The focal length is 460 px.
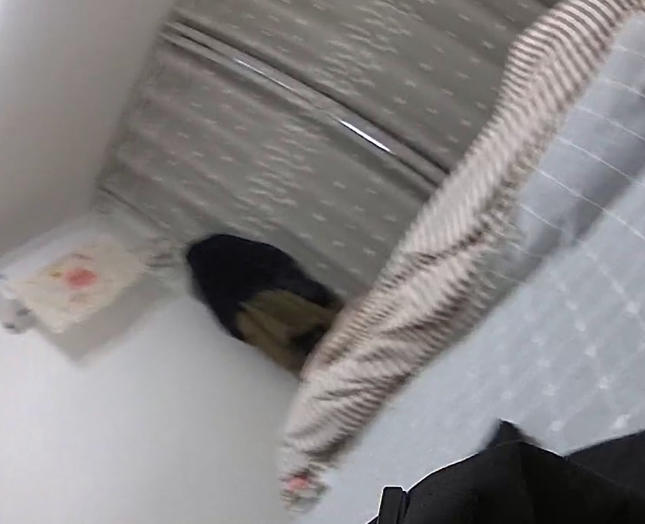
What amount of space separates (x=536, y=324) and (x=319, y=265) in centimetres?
208.5

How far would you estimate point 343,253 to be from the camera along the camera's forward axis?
8.604 ft

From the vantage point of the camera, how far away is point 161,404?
206.7cm

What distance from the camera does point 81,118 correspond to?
239.9cm

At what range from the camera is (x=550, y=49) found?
32.86 inches

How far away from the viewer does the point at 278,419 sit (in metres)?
2.30

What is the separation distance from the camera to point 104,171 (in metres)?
2.89

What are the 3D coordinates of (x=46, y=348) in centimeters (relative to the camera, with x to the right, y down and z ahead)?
(-139.2, 32.1, 198.8)

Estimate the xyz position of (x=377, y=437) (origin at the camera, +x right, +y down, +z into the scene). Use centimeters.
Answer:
(11.9, 39.4, 98.9)

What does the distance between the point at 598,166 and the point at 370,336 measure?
64.4 cm

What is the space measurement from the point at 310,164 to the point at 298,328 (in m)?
0.89

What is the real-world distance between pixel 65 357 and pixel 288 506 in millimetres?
1425

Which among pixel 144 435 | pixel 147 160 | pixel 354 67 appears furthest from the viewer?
pixel 147 160

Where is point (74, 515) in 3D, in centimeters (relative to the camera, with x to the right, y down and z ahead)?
(-103.9, 87.7, 143.6)

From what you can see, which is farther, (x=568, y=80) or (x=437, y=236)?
(x=437, y=236)

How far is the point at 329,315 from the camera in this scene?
2.58 metres

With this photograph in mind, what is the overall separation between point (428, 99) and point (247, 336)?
5.177 feet

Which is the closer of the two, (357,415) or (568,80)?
(568,80)

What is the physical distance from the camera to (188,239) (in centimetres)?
289.8

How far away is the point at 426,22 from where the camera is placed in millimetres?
2147

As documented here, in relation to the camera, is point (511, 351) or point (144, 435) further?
point (144, 435)

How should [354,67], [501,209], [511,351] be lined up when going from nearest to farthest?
1. [511,351]
2. [501,209]
3. [354,67]

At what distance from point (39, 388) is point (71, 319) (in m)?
0.41
